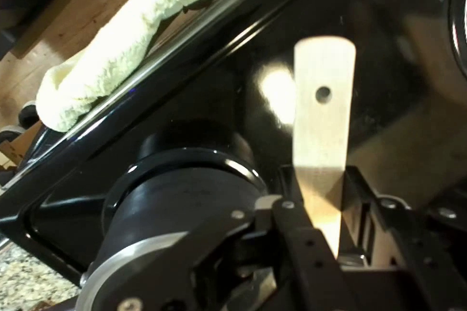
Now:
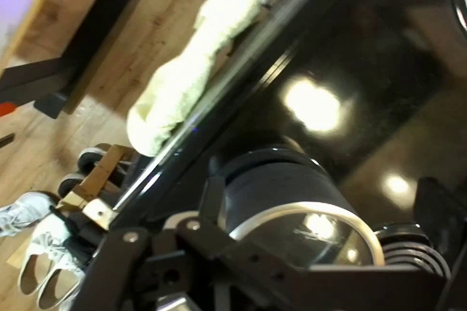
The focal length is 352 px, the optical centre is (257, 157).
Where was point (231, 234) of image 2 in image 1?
[113, 261]
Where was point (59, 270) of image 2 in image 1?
out of view
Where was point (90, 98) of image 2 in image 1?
[45, 45]
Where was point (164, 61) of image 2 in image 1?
hidden
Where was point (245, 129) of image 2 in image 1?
[176, 120]
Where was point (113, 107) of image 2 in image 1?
hidden
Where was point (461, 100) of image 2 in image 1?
[436, 130]
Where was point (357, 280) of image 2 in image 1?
on the gripper
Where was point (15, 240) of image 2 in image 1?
out of view
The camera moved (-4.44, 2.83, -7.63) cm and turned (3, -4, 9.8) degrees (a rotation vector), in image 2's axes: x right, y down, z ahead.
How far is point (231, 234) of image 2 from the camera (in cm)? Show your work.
Match in image 1: (113, 261)
Lens distortion: small
Without the rotation = (113, 261) rotated by (-3, 4, -9.8) degrees = (159, 300)
Parallax in x = 159 - 231 = -72 px
Pixels from centre = 159 - 257 = -98 px
Depth = (focal length * move right - pixels from centre * move ahead) / parallax = (352 * (-4.44) - (-98) * (-7.63)) / (-72) = (-1562.88 - 747.74) / (-72) = -2310.62 / (-72) = 32.1 cm
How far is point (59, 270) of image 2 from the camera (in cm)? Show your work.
Match in image 1: out of view, so can't triangulate
Depth by eye: about 96.1 cm
